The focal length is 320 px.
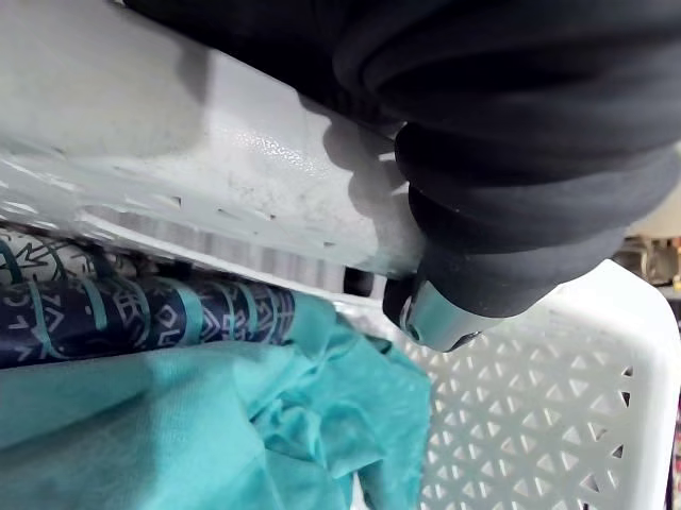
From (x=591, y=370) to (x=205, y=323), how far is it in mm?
166

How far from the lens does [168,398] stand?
91 mm

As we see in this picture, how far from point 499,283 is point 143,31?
3.30 inches

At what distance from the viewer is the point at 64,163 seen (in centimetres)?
6.3

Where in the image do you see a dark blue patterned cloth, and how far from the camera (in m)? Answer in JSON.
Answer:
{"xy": [139, 320], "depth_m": 0.106}

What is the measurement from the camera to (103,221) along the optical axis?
9.4 centimetres

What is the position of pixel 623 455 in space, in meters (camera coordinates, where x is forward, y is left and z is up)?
(0.132, -0.114, -0.079)

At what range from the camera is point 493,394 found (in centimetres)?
18.2

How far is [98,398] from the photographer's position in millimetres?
86

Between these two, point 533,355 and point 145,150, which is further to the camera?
point 533,355

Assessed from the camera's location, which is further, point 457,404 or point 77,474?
point 457,404

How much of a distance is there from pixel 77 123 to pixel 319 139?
0.142ft

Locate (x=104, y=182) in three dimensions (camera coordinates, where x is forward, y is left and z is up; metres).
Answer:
(0.069, 0.052, 0.018)

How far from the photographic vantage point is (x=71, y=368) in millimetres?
85

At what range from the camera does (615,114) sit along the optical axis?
40mm

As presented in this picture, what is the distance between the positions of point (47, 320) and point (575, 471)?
21.3cm

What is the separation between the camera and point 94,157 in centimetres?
6.0

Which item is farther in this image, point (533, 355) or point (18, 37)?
point (533, 355)
